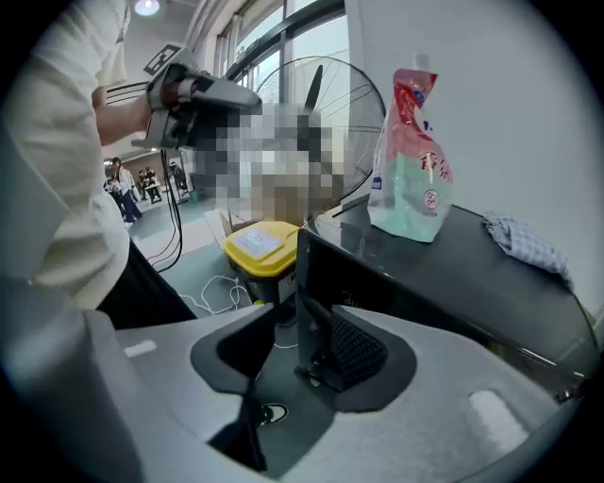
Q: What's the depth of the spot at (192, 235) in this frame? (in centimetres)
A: 169.4 cm
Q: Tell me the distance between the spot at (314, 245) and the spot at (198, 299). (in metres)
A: 1.206 m
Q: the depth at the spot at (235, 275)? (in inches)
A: 44.6 in
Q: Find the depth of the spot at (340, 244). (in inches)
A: 5.6 in
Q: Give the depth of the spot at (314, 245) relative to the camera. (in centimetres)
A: 16.3 cm
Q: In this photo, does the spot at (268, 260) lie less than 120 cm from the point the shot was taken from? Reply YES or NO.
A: YES
